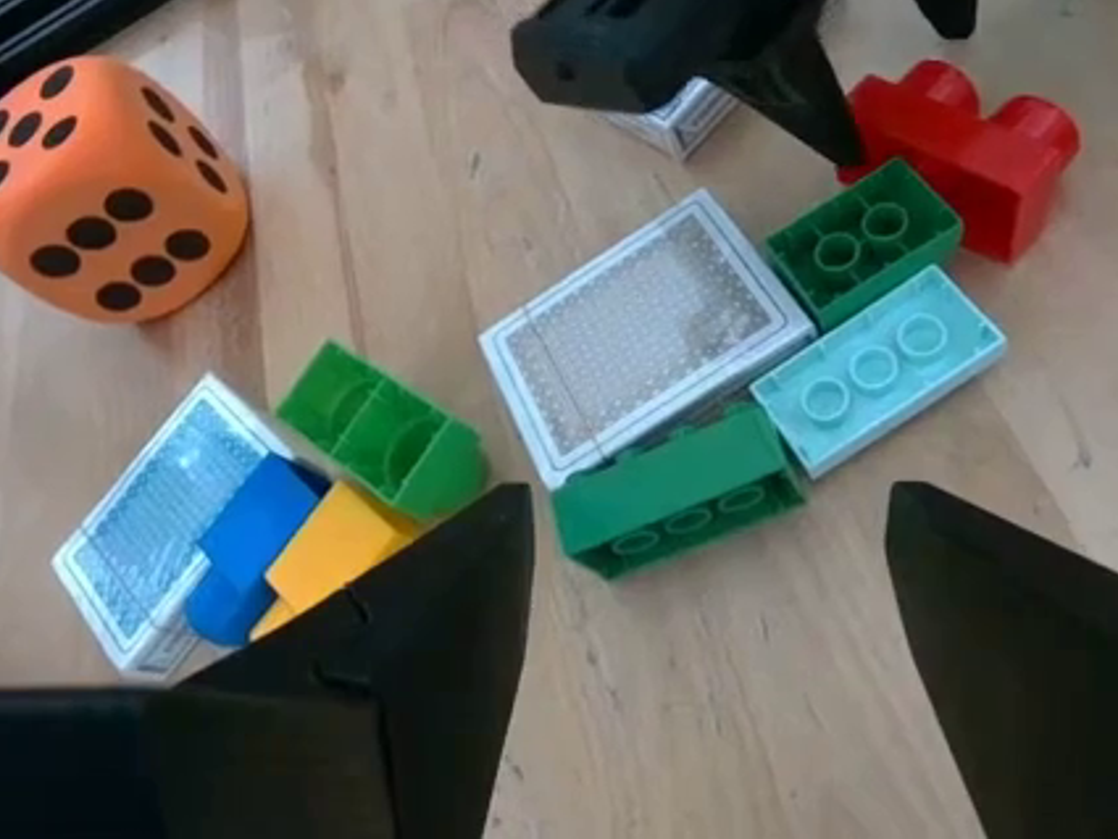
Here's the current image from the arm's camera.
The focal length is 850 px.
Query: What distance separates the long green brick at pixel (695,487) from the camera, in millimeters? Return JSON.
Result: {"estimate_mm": 219}
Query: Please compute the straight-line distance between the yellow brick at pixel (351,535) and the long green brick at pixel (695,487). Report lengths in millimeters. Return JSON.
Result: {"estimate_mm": 107}
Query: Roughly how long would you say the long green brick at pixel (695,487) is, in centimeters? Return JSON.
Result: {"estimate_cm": 6.3}
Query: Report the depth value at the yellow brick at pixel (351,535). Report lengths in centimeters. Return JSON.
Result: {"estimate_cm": 25.2}
